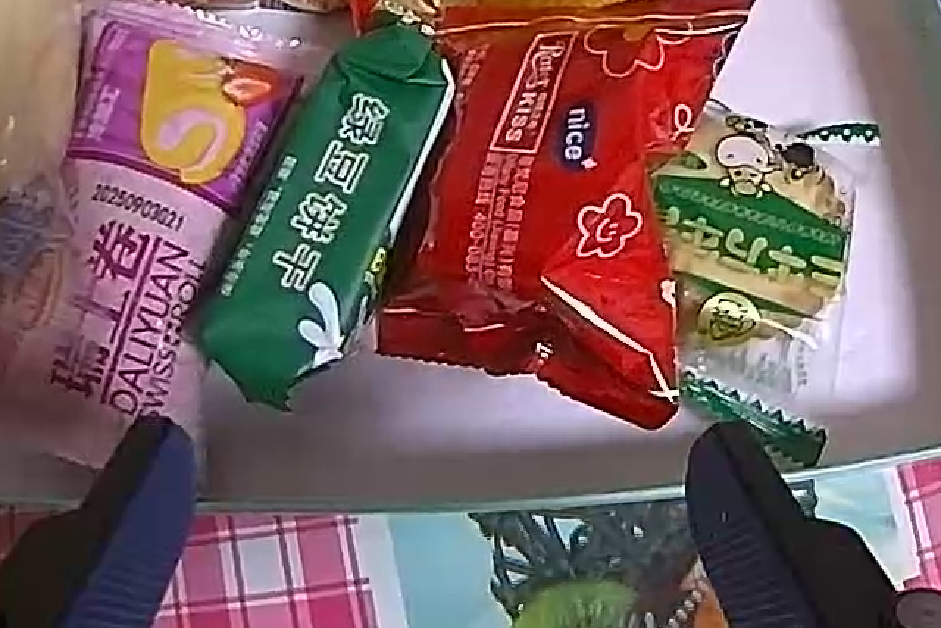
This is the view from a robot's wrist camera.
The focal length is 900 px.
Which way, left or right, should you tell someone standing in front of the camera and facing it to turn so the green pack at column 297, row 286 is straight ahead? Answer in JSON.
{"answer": "right"}

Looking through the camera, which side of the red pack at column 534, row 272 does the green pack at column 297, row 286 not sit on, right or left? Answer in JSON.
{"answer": "right"}

